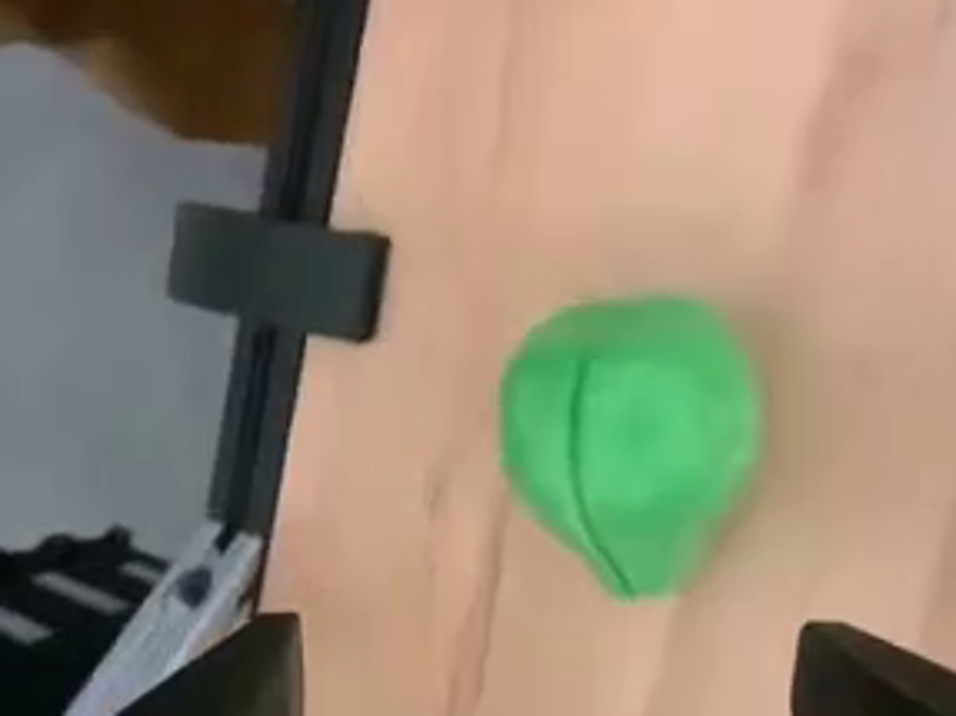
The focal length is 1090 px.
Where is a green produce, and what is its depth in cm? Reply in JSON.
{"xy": [631, 441], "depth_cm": 18.7}
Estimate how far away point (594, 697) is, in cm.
24.3
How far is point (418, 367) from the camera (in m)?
0.251
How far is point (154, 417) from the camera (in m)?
1.132
